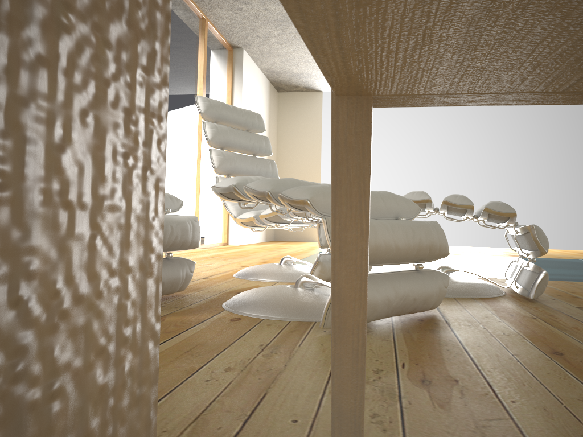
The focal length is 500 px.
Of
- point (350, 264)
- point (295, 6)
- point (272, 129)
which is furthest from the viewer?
point (272, 129)

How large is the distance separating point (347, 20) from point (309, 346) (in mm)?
985

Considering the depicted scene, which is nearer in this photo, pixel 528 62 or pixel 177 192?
pixel 528 62

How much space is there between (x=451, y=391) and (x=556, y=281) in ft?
7.30

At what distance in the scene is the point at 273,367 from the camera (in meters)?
0.98

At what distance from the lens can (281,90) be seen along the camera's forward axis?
26.9 feet

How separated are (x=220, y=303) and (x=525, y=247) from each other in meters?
1.27

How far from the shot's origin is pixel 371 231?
1.34m

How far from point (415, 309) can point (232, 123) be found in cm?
177

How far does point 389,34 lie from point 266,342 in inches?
39.4

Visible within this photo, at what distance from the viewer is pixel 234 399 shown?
2.61 feet

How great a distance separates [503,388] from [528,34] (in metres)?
0.77

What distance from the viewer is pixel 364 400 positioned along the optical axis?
440 millimetres

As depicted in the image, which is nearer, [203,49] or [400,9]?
[400,9]

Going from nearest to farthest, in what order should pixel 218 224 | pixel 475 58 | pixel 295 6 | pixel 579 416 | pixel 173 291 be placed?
pixel 295 6 → pixel 475 58 → pixel 579 416 → pixel 173 291 → pixel 218 224

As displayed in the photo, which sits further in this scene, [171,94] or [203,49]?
[203,49]

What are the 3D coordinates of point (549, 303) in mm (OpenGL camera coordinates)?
(986, -383, -1928)

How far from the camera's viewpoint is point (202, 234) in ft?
17.7

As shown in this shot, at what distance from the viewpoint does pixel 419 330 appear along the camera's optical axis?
4.46 ft

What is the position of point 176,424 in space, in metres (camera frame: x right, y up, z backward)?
(-0.16, -0.30, -0.69)

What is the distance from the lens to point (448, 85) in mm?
385

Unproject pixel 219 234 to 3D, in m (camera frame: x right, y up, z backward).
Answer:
(-0.85, -0.37, -5.95)

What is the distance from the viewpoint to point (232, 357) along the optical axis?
3.42ft
